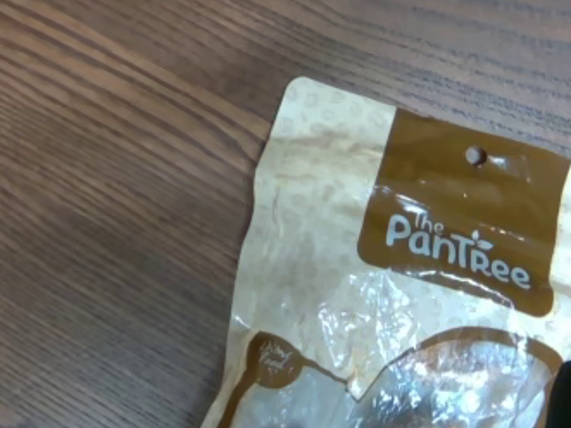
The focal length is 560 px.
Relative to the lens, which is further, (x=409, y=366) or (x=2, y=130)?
(x=2, y=130)

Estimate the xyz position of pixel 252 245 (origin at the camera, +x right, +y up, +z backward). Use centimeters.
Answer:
(-1.3, -1.3, -22.3)

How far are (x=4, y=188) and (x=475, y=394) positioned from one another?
20.4 centimetres

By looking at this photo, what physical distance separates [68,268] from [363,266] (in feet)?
0.407

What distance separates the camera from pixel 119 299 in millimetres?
233

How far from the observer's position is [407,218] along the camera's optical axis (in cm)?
20.8

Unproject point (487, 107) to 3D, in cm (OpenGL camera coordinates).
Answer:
(7.9, 4.2, -22.4)

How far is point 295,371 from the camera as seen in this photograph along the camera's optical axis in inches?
8.44

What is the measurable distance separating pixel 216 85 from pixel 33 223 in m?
0.098

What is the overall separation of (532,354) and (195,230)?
13.3 cm

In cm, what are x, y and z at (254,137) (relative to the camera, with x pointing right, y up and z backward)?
(-1.3, 3.1, -22.8)

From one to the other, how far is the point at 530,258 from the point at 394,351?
6.0 centimetres

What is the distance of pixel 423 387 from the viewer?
0.677 ft

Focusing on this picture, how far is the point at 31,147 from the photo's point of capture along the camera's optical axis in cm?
23.1

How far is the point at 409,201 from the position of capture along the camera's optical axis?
0.211 meters

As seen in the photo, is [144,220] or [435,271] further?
[144,220]

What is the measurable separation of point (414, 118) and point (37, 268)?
0.555 feet

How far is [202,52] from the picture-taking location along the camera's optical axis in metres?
0.226

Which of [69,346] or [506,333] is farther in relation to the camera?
[69,346]

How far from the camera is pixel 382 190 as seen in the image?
21.0 cm

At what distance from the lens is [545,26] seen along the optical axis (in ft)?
0.729
